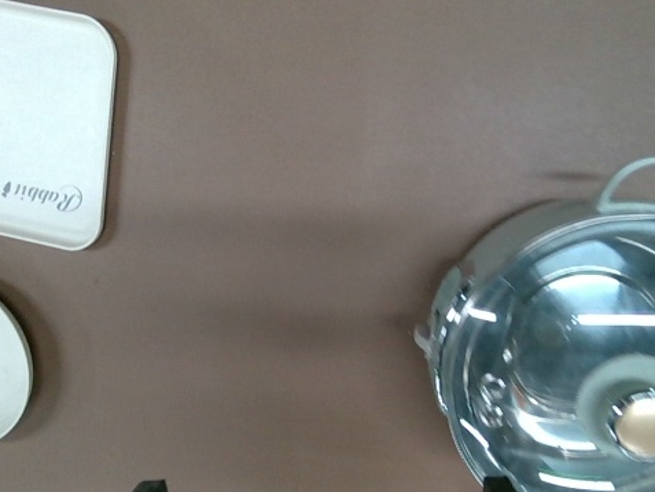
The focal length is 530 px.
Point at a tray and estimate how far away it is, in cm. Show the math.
Pixel: (15, 74)
Edges: (1, 234), (19, 3)
Span in the image = sqrt((19 - 1)^2 + (234 - 3)^2) = 232 px
Physical span ≈ 22.1 cm
Distance = focal length * physical span / span in the image = 530 * 22.1 / 232 = 50.5 cm
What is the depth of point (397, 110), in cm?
46.8
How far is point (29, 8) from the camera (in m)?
0.488
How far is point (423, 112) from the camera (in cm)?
46.5
